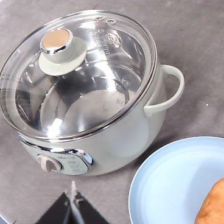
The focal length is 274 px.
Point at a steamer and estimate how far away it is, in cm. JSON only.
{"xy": [134, 131], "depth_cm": 36.6}
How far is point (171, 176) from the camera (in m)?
0.407
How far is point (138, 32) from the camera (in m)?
0.398
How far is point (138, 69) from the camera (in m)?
0.426
